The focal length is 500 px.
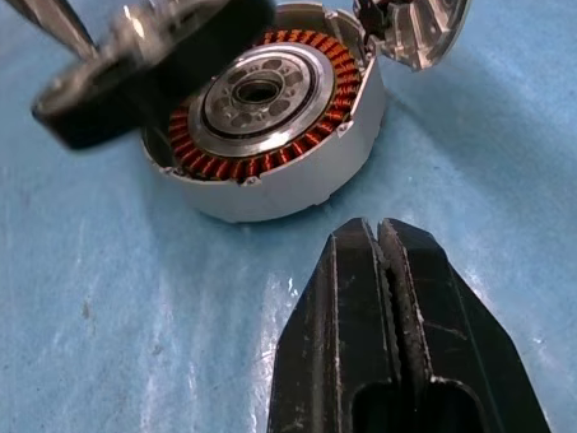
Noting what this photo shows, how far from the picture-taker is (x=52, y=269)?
0.692 ft

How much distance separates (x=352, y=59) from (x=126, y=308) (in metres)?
0.125

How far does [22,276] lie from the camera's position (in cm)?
21.4

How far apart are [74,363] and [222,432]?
64 millimetres

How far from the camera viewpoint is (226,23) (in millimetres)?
122

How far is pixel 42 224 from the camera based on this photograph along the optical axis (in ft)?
0.745

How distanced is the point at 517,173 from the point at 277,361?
132 mm

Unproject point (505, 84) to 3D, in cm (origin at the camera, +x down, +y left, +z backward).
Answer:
(-5.0, -8.3, -18.7)

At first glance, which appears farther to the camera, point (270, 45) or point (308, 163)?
point (270, 45)

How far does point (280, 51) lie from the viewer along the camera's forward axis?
200 mm

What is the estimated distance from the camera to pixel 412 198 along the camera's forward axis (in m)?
0.176

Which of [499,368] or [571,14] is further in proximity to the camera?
[571,14]

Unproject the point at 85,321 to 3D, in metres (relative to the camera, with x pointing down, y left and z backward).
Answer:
(0.039, 0.074, -0.191)

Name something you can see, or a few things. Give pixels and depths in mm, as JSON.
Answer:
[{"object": "motor housing", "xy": [265, 130], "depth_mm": 179}]

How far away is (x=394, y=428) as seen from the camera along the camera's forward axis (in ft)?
0.207

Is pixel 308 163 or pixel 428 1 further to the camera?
pixel 308 163

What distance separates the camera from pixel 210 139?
184mm

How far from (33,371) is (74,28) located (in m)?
0.121
